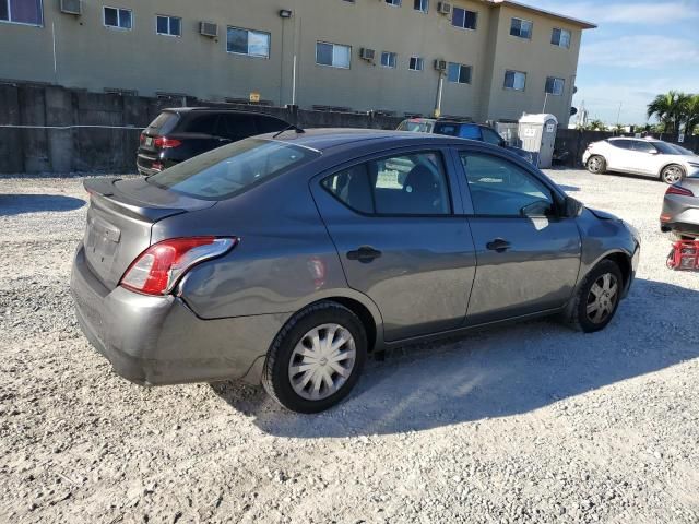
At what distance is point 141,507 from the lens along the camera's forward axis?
2529 mm

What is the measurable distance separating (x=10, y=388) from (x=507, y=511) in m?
2.89

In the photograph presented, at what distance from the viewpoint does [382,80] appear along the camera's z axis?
82.7ft

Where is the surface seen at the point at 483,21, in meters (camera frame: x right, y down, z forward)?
(6.57, -11.83, 28.00)

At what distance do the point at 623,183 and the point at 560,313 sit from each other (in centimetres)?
1672

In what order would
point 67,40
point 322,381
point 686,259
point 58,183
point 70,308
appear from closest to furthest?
point 322,381 → point 70,308 → point 686,259 → point 58,183 → point 67,40

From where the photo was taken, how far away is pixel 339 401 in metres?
3.47

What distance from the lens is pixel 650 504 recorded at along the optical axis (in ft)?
9.15

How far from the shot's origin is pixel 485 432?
3.31 meters

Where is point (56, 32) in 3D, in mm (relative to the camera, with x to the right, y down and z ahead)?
(-9039, -7087, 17562)

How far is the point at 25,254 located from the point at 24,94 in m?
8.43

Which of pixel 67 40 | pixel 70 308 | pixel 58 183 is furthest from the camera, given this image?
pixel 67 40

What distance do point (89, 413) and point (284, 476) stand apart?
1.23 m

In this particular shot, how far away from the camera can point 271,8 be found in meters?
21.3

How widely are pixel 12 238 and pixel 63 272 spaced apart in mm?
1753

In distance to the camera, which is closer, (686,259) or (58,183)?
(686,259)

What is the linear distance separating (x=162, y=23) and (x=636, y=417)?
20106mm

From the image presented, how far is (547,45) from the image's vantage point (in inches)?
1186

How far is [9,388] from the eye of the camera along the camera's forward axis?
3396mm

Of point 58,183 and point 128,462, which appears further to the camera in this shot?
point 58,183

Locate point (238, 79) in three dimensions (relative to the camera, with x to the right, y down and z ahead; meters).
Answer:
(-4.16, -6.87, 21.39)

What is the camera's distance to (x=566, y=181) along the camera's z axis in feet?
60.9
